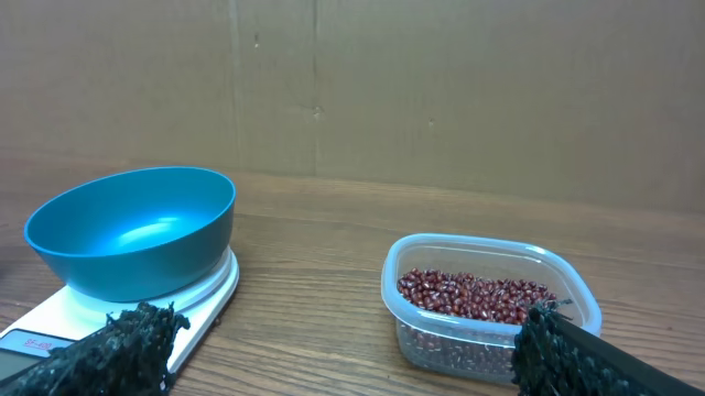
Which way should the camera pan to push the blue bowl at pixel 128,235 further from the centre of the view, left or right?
right
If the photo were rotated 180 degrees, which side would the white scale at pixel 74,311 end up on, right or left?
right
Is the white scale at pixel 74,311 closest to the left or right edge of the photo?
left
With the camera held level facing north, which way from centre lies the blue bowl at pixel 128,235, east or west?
west
